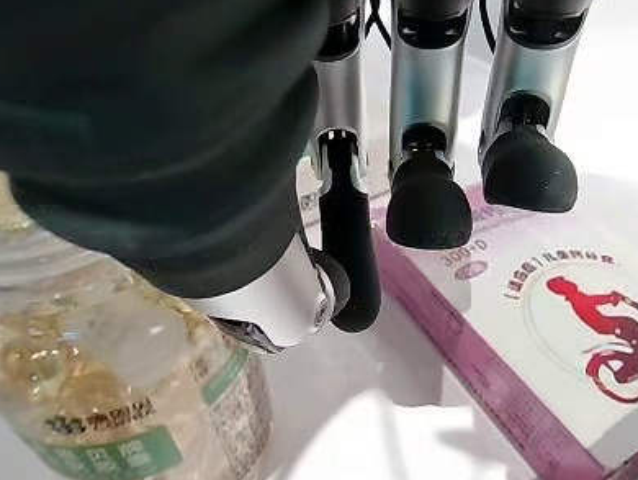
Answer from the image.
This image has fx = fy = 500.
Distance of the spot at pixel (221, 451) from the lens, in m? About 0.138m
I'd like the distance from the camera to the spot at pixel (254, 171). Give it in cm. About 5.7cm
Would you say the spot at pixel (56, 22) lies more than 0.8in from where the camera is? Yes
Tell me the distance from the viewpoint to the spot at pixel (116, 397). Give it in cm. About 11.2cm
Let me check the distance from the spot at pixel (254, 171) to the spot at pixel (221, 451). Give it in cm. About 10.5cm
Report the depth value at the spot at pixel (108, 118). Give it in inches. About 1.8in
